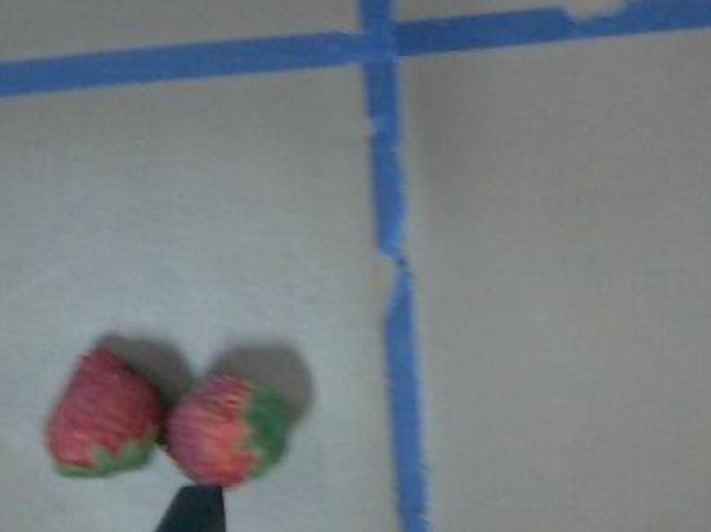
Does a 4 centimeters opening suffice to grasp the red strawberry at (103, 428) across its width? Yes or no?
Yes
